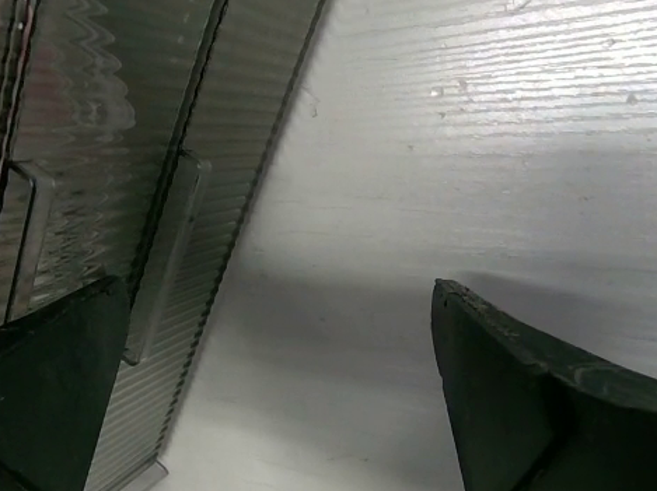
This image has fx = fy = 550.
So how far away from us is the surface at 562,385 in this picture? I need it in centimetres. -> Close to 8 cm.
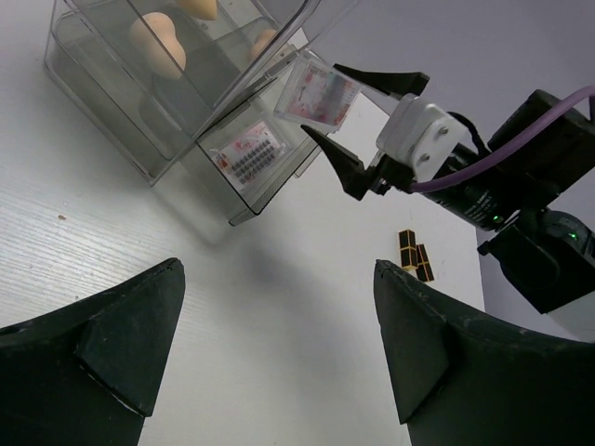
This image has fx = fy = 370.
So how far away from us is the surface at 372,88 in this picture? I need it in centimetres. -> Close to 33 cm.
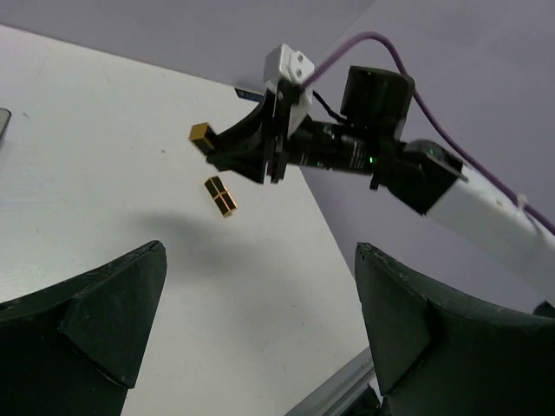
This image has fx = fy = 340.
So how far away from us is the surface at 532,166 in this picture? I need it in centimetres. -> Close to 62 cm.
